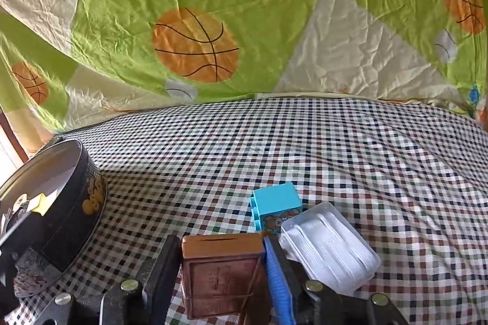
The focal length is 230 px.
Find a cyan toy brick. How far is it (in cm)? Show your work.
Location: (278, 203)
Edge pixels: (271, 186), (280, 225)
Span in pixels = sqrt((280 - 271)^2 + (225 - 186)^2) = 40 px
Real span: about 3.6 cm
Distance = focal length * real span / span in pixels = 230 * 3.6 / 40 = 20.7 cm
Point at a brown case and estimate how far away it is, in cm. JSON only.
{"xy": [220, 266], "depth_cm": 10.7}
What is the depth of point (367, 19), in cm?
24.6
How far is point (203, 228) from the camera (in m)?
0.23
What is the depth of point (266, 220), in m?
0.19
